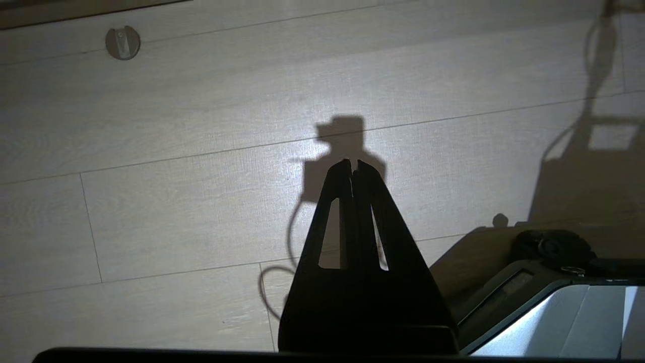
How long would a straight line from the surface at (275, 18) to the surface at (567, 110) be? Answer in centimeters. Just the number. 50.1
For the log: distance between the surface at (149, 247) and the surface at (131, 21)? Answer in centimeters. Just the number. 37.9
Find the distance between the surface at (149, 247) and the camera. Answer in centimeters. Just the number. 57.0
